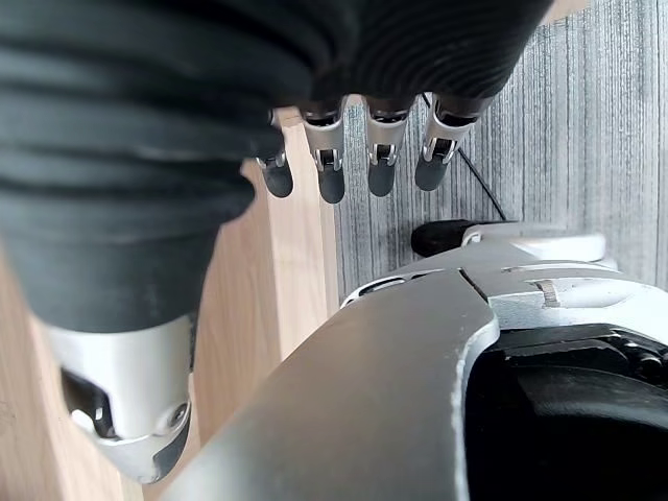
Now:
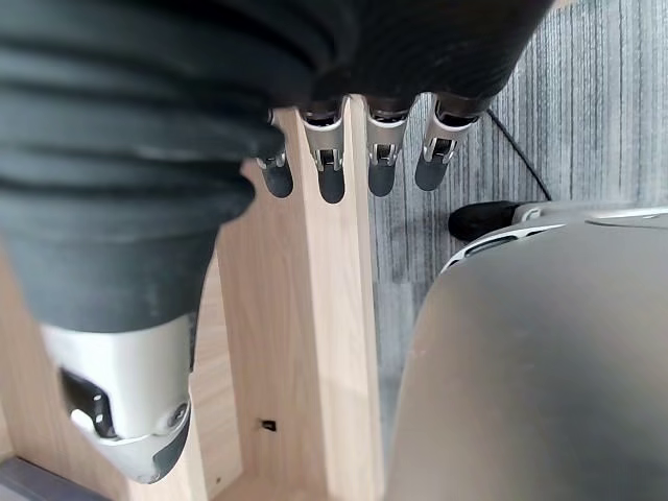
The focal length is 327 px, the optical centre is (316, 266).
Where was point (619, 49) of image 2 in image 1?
[566, 78]
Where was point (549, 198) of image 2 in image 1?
[503, 218]
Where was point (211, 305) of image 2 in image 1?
hidden
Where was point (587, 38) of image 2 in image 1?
[536, 66]
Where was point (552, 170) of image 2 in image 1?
[506, 191]
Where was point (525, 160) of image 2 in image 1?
[481, 181]
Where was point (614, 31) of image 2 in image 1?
[561, 61]
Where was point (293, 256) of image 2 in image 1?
[259, 271]
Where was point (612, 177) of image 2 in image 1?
[560, 199]
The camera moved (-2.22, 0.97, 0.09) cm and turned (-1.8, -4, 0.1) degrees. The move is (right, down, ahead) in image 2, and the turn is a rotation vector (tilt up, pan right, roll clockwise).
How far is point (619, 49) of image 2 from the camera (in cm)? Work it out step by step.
Match in image 1: (566, 78)
Lens distortion: too large to triangulate
Estimated depth ≈ 48.1 cm
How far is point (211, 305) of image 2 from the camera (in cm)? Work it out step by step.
Match in image 1: hidden, so can't triangulate
Estimated depth ≈ 75.6 cm
